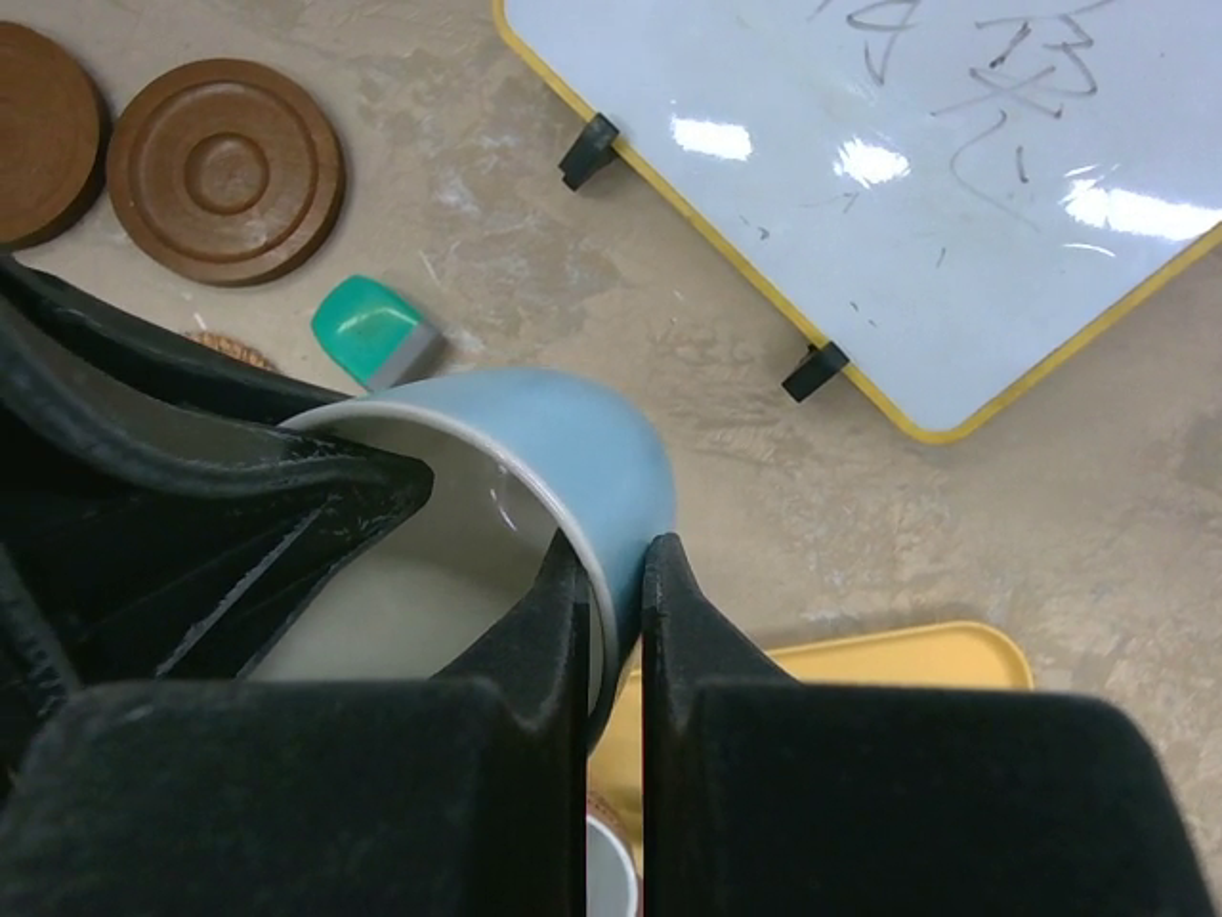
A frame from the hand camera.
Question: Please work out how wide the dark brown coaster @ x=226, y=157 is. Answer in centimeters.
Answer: Approximately 11.2 centimeters.

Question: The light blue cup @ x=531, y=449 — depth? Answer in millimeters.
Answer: Approximately 125 millimeters.

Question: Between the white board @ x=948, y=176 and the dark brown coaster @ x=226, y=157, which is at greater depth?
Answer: The dark brown coaster.

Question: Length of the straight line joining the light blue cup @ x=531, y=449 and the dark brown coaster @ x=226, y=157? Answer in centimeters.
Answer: Approximately 33.0 centimeters.

